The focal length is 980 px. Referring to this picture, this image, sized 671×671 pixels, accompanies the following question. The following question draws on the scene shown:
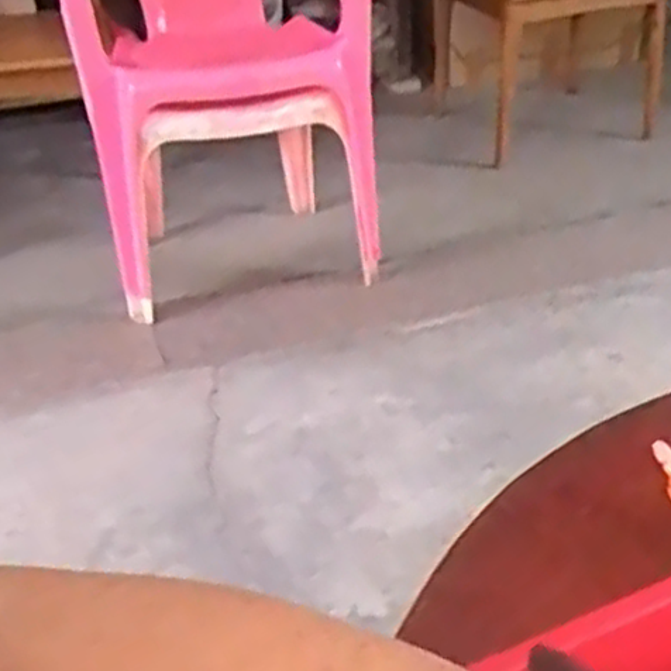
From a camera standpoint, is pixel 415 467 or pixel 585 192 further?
pixel 585 192

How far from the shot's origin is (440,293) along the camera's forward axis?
1845 millimetres

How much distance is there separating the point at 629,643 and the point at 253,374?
1328 mm

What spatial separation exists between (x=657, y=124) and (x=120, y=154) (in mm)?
1286

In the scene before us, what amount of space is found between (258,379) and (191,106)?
17.70 inches

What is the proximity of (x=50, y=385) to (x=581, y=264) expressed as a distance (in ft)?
3.358

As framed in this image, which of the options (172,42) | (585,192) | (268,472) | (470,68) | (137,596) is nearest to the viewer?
(137,596)

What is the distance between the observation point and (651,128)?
7.492ft

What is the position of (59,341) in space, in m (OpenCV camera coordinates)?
(-0.481, 0.012, 1.727)

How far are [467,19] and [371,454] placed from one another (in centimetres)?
127.1

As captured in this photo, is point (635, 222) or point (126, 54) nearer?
point (126, 54)

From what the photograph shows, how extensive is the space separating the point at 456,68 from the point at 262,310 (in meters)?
0.997

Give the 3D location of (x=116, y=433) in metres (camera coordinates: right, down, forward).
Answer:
(-0.339, 0.152, 1.521)

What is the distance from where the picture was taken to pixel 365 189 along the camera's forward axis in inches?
68.15

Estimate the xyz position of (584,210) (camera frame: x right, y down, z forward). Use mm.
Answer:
(555, -278, 2164)

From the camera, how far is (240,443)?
1509mm

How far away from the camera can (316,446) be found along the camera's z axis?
1.471 m

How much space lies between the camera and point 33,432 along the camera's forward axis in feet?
5.028

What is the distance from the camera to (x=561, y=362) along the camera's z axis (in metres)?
1.600

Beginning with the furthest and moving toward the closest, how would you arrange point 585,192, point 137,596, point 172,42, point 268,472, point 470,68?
1. point 470,68
2. point 585,192
3. point 172,42
4. point 268,472
5. point 137,596

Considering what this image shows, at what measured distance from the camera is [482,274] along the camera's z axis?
6.110 ft

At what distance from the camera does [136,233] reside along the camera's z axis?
1748 millimetres

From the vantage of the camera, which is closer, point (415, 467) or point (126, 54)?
point (415, 467)
